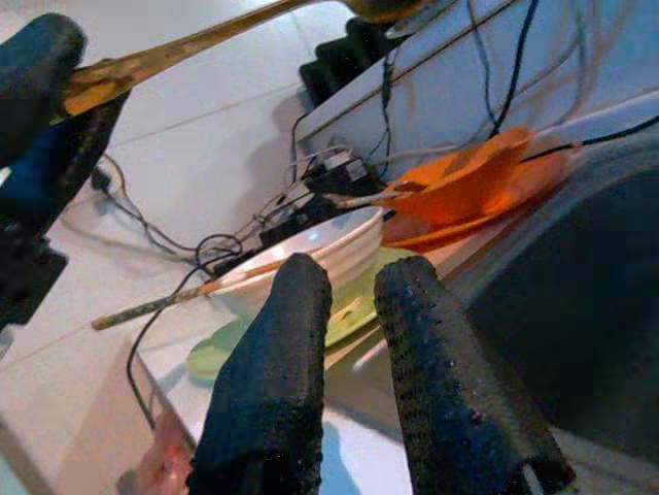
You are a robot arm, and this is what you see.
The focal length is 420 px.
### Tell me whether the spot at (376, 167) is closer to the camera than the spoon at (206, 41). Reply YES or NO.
NO

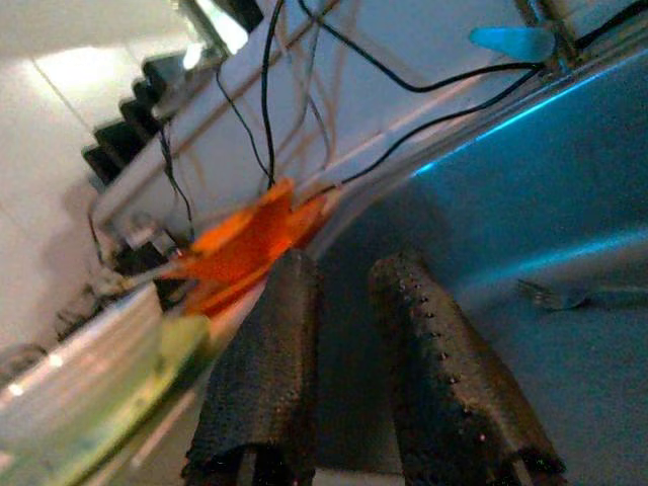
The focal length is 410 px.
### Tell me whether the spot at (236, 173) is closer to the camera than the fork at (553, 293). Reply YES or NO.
NO

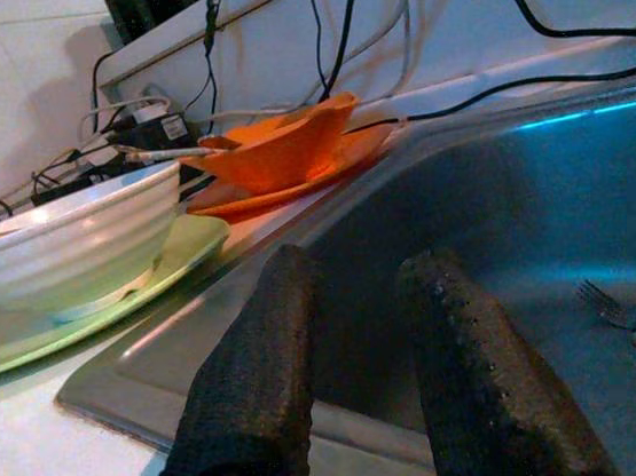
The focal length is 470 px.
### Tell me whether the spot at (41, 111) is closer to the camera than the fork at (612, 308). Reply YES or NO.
NO

